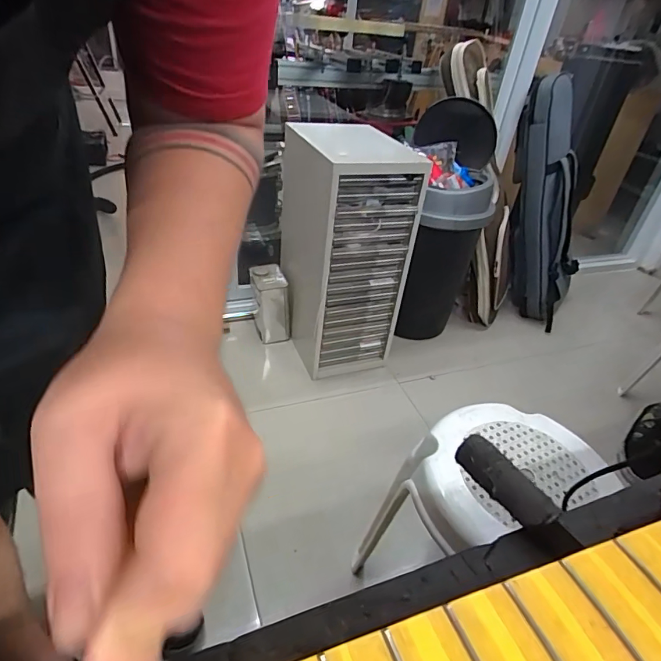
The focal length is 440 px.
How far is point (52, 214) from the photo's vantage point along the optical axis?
0.444m

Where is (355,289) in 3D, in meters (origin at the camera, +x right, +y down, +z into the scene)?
(0.075, -0.125, 1.329)

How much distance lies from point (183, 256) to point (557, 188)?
1.787 meters

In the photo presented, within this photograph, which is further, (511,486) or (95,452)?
(511,486)

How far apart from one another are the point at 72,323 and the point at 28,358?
5.5 centimetres

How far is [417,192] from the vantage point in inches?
46.15

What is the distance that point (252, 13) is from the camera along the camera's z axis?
0.923ft

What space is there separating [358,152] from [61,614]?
1612mm

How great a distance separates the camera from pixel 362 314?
4.570ft

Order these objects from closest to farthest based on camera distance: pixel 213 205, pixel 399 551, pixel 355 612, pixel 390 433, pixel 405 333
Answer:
pixel 355 612, pixel 213 205, pixel 399 551, pixel 390 433, pixel 405 333

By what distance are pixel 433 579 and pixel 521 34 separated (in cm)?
182.2

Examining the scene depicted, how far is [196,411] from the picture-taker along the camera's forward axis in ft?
0.510

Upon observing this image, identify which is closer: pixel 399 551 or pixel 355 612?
pixel 355 612

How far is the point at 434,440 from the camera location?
730 millimetres

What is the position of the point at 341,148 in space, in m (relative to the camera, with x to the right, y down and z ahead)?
(0.042, -0.669, 1.603)

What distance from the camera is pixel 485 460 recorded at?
276 mm

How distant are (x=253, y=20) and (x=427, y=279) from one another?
56.25 inches

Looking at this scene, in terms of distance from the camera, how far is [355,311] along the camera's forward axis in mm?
1374

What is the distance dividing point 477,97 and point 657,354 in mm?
1298

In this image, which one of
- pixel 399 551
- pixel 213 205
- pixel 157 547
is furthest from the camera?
pixel 399 551

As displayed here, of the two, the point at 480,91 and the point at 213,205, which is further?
the point at 480,91

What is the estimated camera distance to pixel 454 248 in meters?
1.599

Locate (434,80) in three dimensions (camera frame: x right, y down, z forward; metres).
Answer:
(0.418, -1.007, 1.759)
